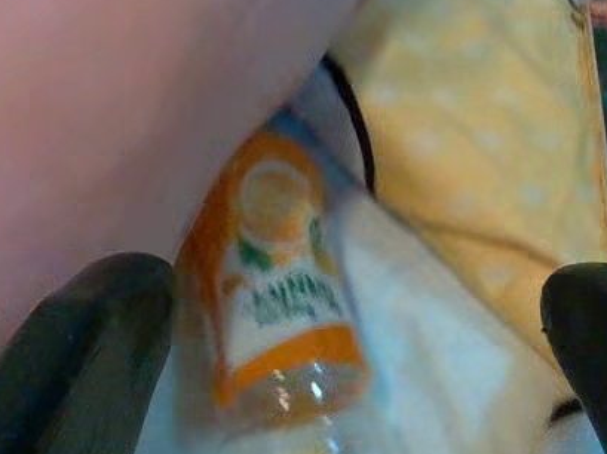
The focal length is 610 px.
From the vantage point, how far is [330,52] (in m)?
0.247

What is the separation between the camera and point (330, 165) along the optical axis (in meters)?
0.259

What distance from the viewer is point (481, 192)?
0.224m

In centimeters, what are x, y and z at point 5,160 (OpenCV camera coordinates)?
(-5.8, -1.3, 11.9)

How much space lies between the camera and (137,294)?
0.086m

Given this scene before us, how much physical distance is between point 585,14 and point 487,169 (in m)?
0.127

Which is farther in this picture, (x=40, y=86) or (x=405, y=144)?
(x=405, y=144)

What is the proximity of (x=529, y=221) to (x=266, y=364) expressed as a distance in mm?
108

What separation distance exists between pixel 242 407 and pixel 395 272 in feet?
0.285

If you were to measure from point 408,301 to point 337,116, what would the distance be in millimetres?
80

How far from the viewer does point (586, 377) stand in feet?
0.295

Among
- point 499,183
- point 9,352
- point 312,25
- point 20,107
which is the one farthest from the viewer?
point 499,183

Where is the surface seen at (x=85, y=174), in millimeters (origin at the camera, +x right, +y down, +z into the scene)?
(-46, -11, 128)

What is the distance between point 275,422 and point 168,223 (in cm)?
8.5

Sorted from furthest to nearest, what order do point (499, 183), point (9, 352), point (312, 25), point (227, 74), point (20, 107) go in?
point (499, 183)
point (312, 25)
point (227, 74)
point (20, 107)
point (9, 352)

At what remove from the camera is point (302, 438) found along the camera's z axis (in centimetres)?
20.4

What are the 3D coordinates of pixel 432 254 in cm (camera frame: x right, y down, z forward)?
(5.3, 1.1, 24.1)

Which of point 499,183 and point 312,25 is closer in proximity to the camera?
point 312,25

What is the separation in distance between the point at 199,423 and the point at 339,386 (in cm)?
5.4

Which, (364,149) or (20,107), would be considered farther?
(364,149)

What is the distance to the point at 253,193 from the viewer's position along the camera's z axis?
0.703 ft

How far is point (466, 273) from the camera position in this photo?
0.227 meters

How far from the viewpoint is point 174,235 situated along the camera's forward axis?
6.25 inches
